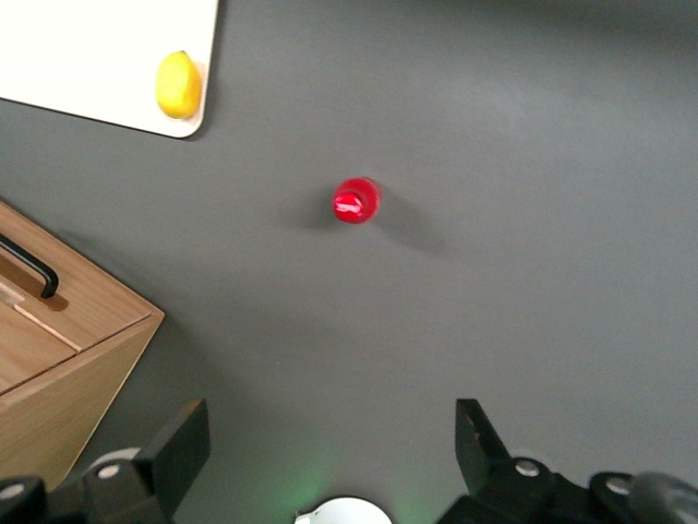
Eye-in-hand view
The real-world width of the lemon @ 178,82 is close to 5.4 centimetres.
